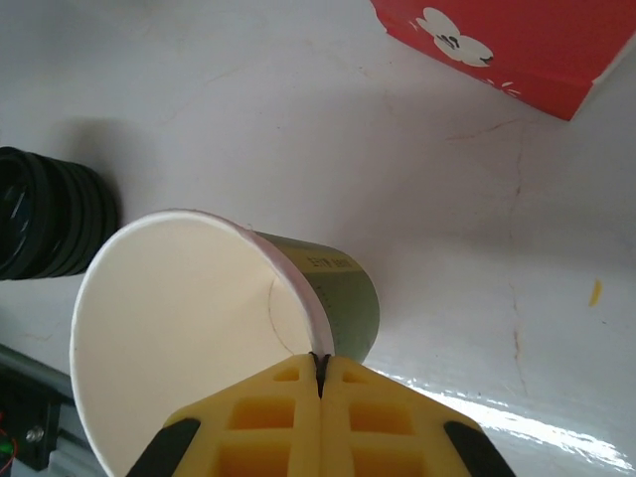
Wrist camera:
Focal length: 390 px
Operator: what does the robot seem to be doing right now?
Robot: it looks like it's reaching for or gripping the paper cup by its rim.
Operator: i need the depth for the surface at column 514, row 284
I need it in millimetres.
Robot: 194 millimeters
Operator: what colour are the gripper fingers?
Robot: they're yellow with black bits on the sides.
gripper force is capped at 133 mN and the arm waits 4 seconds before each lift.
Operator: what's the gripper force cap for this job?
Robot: the gripper force is capped at 133 mN.
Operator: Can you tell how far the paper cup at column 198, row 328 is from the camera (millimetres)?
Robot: 155 millimeters
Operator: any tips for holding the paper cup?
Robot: grip it gently so it doesn't crush
